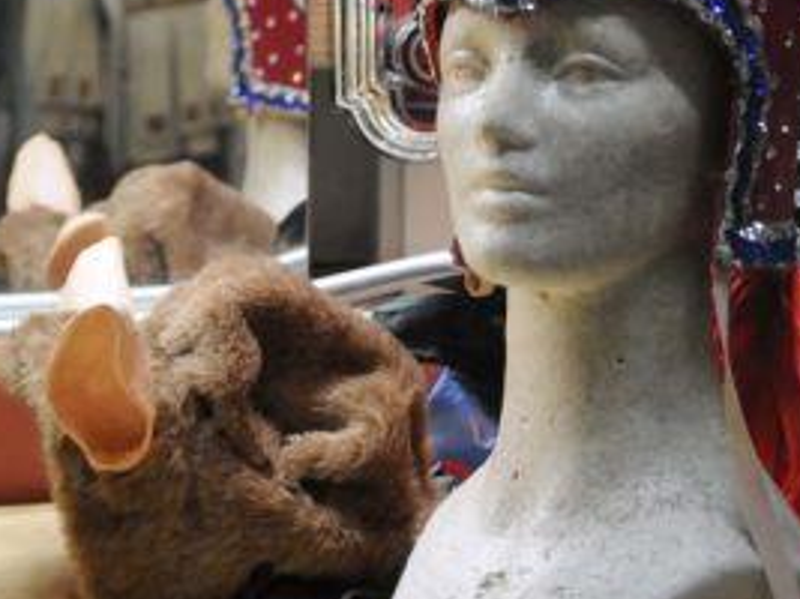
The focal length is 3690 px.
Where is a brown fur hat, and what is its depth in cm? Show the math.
Pixel: (241, 450)
Edge pixels: (64, 519), (420, 381)
Size in the image = √((420 − 64)² + (519 − 381)²) = 382 px
Actual size ≈ 20.7 cm
Distance = focal length × actual size ÷ size in the image = 3690 × 20.7 ÷ 382 = 200.0 cm
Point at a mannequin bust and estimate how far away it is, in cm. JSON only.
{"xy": [594, 408], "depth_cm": 182.8}
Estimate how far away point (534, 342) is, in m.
1.853
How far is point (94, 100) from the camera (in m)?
2.255
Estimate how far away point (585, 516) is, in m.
1.803
